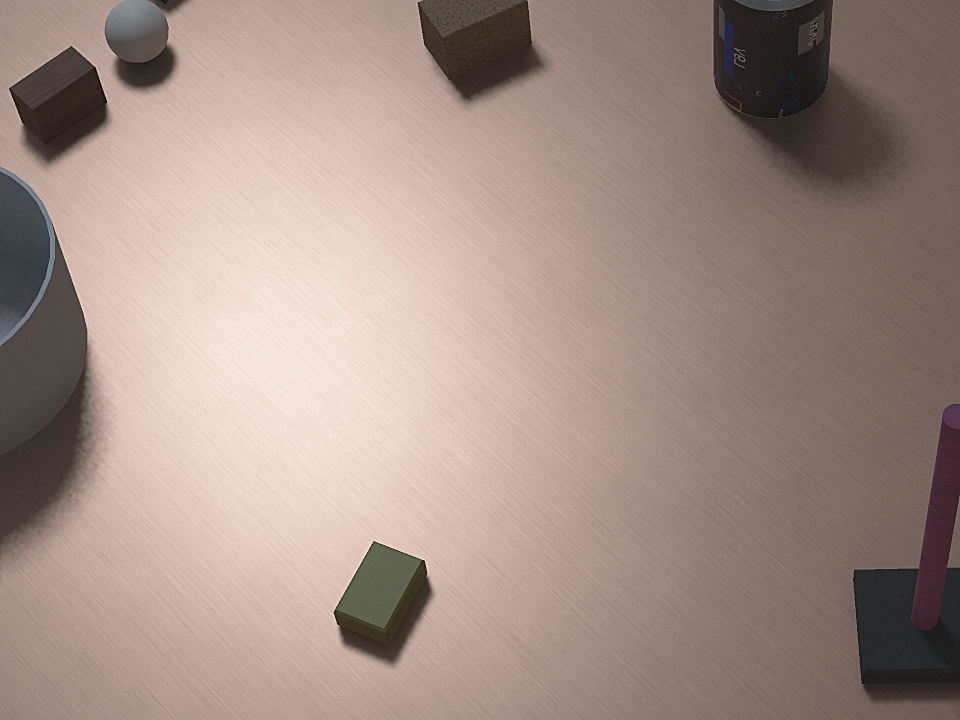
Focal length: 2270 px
### What's the depth of the box located at (473, 31) in this frame, in metres? Round it.
1.5m.

### What's the 3D distance the box located at (473, 31) to the ball located at (136, 30), in metres? Round it.
0.2m.

### Is the separation between the ball located at (136, 30) and the camera under 1m?
Nope.

### For the log: distance between point (435, 29) and the block located at (380, 592), in metres? Round it.
0.4m.

### Point (434, 227) is how far from the camera, in metres? Round it.
1.4m.

### What is the distance between the camera and point (404, 566), in metres? Round it.
1.3m.

### Can you tell how far the block located at (380, 592) is from the camera, in metres? Round it.
1.3m.

